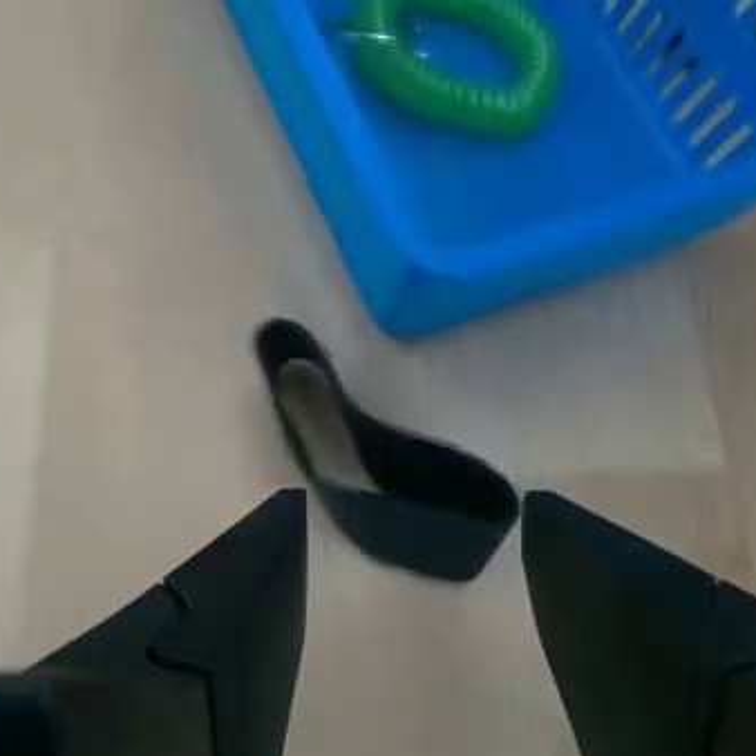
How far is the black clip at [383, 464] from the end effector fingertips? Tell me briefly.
2.9 cm away.
